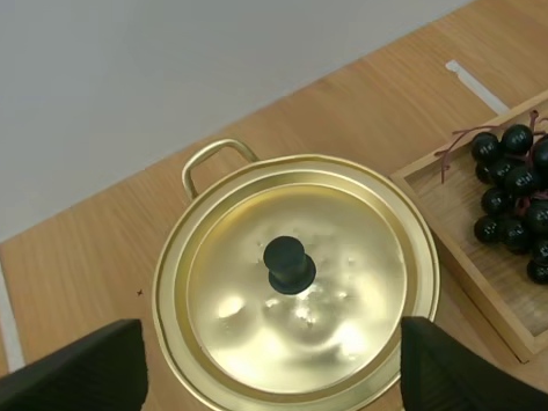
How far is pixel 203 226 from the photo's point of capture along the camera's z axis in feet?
0.967

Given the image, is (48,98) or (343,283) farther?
(48,98)

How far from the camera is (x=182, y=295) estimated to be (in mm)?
276

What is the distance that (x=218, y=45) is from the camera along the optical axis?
36.8 centimetres

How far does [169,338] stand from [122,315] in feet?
0.368

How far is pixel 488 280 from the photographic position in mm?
298

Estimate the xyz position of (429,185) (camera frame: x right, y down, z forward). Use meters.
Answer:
(0.122, -0.016, 0.346)

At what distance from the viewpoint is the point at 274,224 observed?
0.935ft

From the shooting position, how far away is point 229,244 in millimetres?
286

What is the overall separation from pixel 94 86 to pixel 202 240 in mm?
149

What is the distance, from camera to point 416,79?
1.366 feet

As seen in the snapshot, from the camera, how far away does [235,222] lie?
29.5 cm

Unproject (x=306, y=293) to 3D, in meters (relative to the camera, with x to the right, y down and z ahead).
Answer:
(0.018, 0.049, 0.251)

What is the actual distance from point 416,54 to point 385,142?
111 millimetres

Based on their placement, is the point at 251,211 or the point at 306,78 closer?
the point at 251,211

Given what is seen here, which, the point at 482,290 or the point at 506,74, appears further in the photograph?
the point at 506,74

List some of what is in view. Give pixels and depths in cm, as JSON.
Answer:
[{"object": "small black knob", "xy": [290, 264], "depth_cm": 23.7}]

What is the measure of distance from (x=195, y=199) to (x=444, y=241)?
17.2 centimetres
